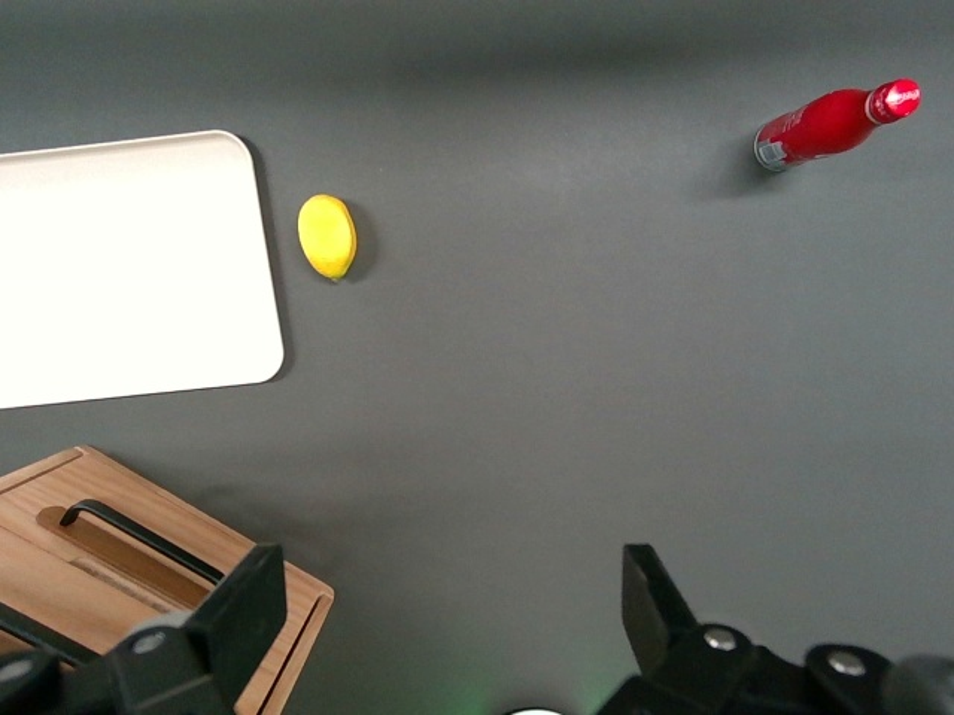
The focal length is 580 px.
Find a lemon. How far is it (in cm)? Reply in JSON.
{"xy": [325, 227], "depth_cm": 57.3}
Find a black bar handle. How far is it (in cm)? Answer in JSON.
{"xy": [94, 507], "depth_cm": 56.0}
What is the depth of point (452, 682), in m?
0.713
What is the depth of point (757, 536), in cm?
68.2
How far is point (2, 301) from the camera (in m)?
0.622
